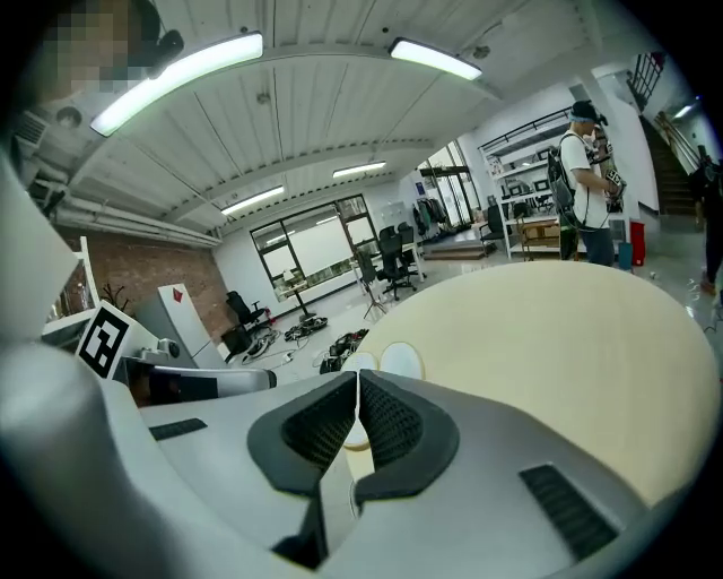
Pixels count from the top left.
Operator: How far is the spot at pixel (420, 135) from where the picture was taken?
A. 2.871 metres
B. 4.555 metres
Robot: A
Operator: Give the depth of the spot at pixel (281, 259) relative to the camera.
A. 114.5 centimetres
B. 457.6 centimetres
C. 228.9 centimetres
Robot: B
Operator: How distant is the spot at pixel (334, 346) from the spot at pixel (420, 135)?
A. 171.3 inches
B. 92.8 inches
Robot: A
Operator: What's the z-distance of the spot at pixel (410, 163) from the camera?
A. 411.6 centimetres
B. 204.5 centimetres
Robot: A
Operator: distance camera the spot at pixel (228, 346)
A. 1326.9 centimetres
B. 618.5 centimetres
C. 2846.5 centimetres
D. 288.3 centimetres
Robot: D
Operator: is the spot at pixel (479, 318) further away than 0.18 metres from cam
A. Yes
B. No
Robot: A
